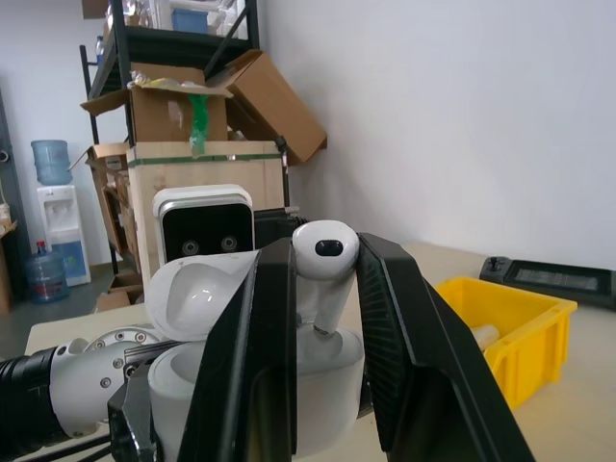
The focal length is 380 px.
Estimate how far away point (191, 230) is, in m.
0.169
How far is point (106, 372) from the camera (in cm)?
21.3
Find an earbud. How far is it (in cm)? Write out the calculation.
Position in the image: (325, 245)
Endpoints: (321, 221), (339, 318)
Span in pixels = √((339 - 321)² + (318 - 221)²) = 99 px
Real span ≈ 2.7 cm
Depth = focal length · real span / span in pixels = 380 · 2.7 / 99 = 10.4 cm
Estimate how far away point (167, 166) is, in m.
1.002
